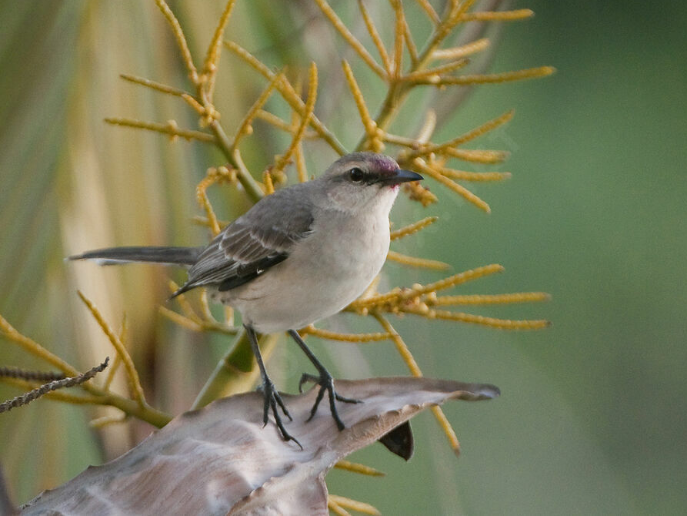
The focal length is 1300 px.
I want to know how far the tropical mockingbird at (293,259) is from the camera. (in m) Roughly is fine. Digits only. 0.68
